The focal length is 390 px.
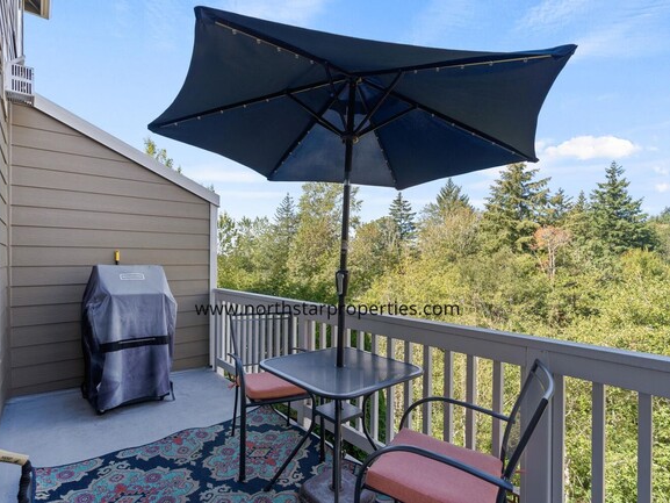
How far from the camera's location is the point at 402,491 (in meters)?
1.42

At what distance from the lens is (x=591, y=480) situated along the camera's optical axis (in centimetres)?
165

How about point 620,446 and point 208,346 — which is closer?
point 208,346

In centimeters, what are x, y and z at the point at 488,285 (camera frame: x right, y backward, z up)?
(725, -1872, -160)

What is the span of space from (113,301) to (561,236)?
2126cm

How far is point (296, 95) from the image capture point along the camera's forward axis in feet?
7.12

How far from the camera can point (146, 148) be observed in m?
15.7

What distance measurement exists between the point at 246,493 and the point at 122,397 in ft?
5.50

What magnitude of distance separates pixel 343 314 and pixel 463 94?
48.2 inches

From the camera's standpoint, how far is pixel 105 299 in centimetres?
321

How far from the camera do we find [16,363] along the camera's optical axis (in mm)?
3376

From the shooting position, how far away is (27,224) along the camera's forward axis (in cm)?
340

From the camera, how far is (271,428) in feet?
9.72

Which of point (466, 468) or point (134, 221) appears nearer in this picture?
point (466, 468)

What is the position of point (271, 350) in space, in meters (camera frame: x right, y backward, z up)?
(-0.59, -3.58, -0.91)

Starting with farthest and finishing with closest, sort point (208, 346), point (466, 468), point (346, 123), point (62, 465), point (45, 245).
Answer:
point (208, 346) > point (45, 245) > point (62, 465) > point (346, 123) > point (466, 468)

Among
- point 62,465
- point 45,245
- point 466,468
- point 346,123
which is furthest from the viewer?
point 45,245

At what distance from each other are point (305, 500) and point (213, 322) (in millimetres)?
2761

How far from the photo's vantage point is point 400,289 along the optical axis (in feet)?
61.7

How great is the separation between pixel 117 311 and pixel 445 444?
277 cm

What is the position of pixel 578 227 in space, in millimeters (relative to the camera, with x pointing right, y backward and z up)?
(12327, -20138, 1239)

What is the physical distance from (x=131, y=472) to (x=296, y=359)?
129 cm

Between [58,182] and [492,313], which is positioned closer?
[58,182]
